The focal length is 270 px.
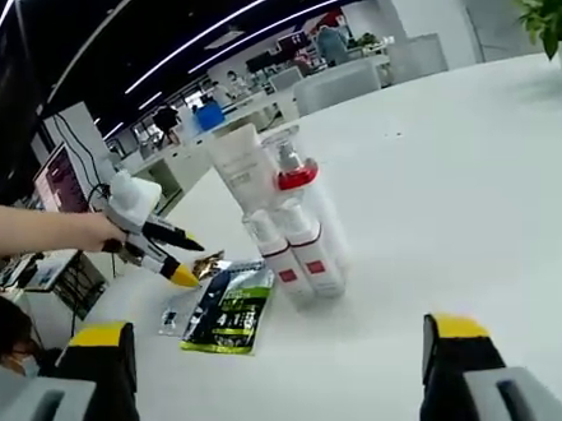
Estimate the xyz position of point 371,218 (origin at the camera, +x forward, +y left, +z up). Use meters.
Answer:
(0.353, -0.124, -0.012)

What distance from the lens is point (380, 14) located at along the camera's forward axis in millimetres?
4262

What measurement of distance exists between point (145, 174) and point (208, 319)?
3865mm

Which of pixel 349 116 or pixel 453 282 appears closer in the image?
pixel 453 282

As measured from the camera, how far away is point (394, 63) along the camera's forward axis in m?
1.539

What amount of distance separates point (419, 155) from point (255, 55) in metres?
5.457

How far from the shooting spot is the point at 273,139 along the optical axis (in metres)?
0.249

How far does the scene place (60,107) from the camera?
3298 mm

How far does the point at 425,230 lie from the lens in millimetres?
286

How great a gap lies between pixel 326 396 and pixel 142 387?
23.8 cm

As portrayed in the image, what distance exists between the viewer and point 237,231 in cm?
49.8

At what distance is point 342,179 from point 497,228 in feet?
0.991

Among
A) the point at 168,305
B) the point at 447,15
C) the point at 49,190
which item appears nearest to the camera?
the point at 168,305

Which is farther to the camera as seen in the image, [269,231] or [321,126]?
[321,126]

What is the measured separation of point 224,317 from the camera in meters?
0.311

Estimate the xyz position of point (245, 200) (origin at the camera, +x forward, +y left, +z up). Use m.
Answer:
(0.276, 0.037, 0.010)

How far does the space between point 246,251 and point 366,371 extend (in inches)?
10.98

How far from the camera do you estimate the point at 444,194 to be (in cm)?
31.6

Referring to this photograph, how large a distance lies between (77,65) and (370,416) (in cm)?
447.5

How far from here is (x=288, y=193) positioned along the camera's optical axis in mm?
247

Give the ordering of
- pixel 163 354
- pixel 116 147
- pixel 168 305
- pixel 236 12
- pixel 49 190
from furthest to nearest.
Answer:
pixel 116 147 > pixel 236 12 > pixel 49 190 > pixel 168 305 > pixel 163 354

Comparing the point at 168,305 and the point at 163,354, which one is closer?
the point at 163,354

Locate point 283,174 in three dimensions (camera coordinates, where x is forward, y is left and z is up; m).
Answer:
(0.257, -0.002, 0.035)
